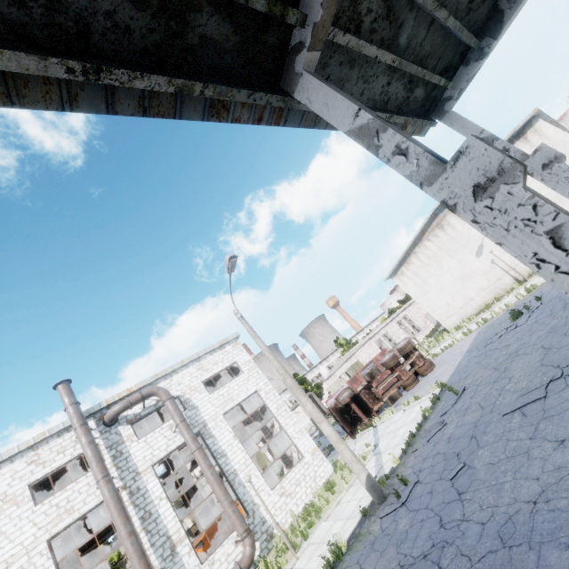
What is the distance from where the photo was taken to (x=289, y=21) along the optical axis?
4000 mm

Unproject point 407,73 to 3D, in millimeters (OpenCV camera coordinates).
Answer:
(3064, -5253, 7078)

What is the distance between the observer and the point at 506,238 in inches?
130

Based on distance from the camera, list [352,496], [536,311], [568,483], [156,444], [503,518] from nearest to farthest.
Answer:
[568,483], [503,518], [352,496], [536,311], [156,444]

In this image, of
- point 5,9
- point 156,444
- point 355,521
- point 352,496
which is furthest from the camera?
point 156,444

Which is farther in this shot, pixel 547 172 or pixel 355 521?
pixel 355 521

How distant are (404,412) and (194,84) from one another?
18751mm

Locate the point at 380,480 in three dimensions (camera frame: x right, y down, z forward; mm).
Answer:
(3616, 7348, 10664)

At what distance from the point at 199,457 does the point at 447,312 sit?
80.0ft

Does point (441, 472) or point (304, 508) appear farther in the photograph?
point (304, 508)

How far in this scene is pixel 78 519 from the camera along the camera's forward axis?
42.8 ft

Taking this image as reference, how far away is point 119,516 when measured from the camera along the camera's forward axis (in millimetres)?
12562

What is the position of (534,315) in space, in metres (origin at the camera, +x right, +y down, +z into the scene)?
(12.30, 1.51, 13.98)

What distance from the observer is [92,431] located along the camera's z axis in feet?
49.9

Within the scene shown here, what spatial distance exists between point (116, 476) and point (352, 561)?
40.2 ft

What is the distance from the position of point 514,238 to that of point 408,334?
42415 mm

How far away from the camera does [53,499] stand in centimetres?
1310

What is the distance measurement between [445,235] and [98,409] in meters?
28.7

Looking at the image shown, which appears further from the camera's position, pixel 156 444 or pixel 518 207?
pixel 156 444

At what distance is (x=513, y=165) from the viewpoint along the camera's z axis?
3.06m

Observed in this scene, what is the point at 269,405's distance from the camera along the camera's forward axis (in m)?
19.4

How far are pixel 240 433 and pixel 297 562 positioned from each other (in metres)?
16.9

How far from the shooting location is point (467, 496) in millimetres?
6785
